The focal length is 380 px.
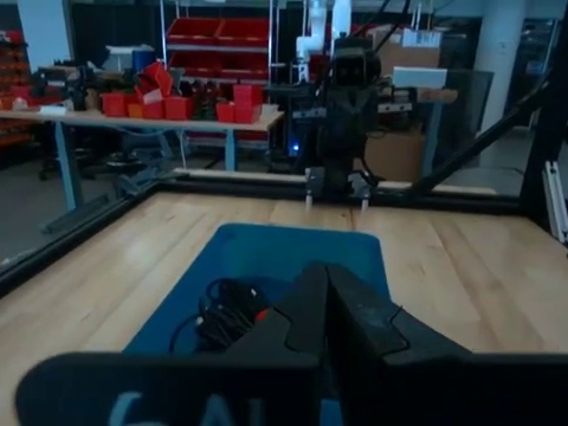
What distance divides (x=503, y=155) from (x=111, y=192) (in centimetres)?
383.8

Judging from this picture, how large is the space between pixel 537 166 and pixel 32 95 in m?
2.888

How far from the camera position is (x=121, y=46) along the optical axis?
4584 mm

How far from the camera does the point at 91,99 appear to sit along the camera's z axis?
253.4 cm

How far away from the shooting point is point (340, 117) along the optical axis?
21.10 inches

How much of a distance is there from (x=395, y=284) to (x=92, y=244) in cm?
42.0

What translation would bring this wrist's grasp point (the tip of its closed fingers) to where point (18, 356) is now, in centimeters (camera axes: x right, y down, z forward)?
(-24.4, 10.5, 22.6)

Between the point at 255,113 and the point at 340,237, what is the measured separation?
1.903 meters

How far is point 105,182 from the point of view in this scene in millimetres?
3624

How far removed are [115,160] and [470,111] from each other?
10.370 feet

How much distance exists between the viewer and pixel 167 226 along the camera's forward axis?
2.025 ft

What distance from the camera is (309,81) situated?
226.6cm

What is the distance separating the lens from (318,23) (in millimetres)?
2206

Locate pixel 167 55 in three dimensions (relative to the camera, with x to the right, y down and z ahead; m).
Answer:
(-1.255, -1.703, 4.162)

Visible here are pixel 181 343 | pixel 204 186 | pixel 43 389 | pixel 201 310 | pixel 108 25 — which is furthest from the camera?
pixel 108 25

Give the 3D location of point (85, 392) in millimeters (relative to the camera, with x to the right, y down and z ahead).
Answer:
(-18, 16, 34)

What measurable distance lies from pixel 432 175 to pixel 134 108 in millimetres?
2007

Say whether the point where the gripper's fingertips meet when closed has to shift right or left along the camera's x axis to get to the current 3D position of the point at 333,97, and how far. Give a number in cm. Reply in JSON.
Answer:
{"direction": "right", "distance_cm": 5.6}

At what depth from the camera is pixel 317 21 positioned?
2206mm

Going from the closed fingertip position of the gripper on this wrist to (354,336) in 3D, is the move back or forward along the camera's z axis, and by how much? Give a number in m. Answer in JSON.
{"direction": "back", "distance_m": 0.035}

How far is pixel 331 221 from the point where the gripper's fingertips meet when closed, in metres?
0.555

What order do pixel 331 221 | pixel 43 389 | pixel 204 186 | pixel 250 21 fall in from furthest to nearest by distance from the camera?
pixel 250 21 > pixel 204 186 > pixel 331 221 > pixel 43 389

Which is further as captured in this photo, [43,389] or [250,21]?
[250,21]

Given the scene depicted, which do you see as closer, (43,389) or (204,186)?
(43,389)

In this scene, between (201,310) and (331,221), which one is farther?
(331,221)

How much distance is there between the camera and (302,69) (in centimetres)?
226.8

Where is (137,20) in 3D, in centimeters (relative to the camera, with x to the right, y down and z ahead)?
(-170.1, -224.0, 449.8)
